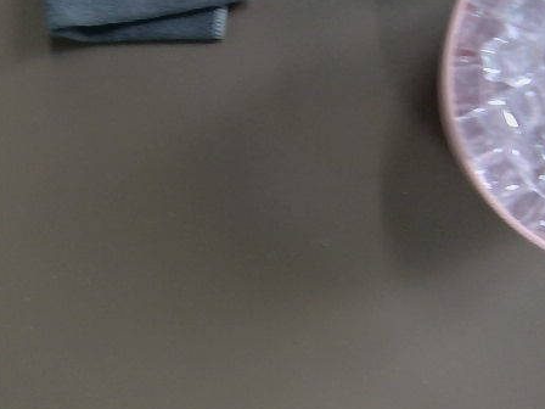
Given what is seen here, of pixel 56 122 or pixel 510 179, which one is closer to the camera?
pixel 510 179

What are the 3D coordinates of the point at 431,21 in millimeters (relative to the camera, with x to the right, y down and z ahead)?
(101, -117, 357)

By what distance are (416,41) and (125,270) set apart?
241mm

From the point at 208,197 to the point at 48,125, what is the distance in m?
0.116

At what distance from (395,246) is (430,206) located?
34 millimetres

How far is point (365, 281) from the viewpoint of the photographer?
372 millimetres

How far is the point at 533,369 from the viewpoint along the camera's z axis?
14.69 inches

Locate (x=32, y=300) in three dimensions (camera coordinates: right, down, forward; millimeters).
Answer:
(-161, 64, 377)

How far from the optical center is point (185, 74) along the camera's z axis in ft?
1.195

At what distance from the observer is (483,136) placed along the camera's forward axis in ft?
0.882

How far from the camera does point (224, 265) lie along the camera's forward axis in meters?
0.373

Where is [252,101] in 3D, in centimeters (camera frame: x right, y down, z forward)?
(-1.3, -6.7, 36.5)

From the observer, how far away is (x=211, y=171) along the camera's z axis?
14.51 inches

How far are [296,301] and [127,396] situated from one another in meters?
0.131

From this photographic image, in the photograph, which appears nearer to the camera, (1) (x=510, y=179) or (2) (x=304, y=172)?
(1) (x=510, y=179)

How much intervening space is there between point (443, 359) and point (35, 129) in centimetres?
30.9

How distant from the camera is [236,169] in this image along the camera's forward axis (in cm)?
36.8

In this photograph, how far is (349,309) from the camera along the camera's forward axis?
37.3 centimetres

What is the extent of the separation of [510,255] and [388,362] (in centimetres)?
10.6

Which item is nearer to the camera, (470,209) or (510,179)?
(510,179)

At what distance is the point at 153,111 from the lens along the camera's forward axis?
1.203 ft
